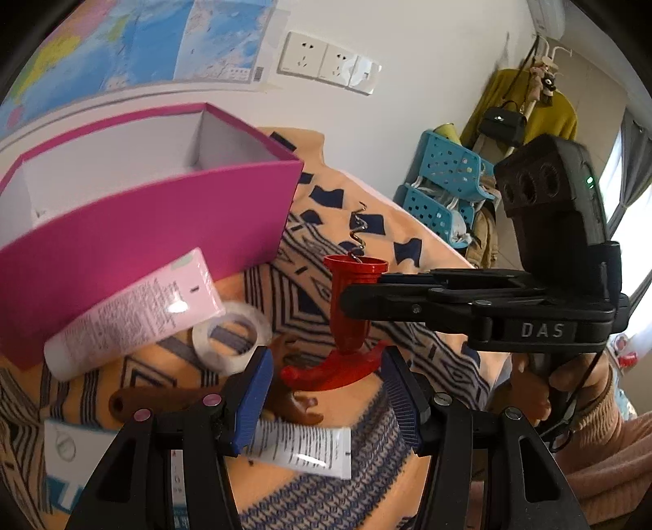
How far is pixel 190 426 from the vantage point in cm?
6.1

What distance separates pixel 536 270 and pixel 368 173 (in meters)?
0.641

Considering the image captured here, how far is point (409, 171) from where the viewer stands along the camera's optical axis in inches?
31.62

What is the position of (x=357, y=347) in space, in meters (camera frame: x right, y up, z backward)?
(0.018, -0.036, -0.145)

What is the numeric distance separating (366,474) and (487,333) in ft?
0.404

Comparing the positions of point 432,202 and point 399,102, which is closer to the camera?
point 399,102

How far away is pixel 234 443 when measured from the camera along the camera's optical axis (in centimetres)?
6.1

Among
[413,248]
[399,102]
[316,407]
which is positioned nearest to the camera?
[316,407]

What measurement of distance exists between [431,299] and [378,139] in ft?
2.127

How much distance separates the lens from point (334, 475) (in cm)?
12.4

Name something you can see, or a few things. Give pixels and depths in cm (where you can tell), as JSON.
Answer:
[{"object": "blue shelf", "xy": [446, 184], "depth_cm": 72.3}, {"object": "open pink box", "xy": [155, 228], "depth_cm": 12.7}, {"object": "pink-white tube", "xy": [135, 314], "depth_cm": 12.9}, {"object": "red corkscrew", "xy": [350, 334], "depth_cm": 14.0}, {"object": "tape roll", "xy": [230, 334], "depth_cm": 17.9}, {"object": "white-teal carton", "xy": [69, 453]}]

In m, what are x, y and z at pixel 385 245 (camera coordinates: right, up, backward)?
(0.077, 0.055, -0.326)

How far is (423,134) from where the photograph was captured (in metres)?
0.695

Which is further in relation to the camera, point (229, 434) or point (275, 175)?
point (275, 175)

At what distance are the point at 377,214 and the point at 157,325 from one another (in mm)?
341

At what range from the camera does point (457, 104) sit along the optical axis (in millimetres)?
671

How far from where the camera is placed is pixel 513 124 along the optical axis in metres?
0.623

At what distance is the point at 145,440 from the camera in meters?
0.050
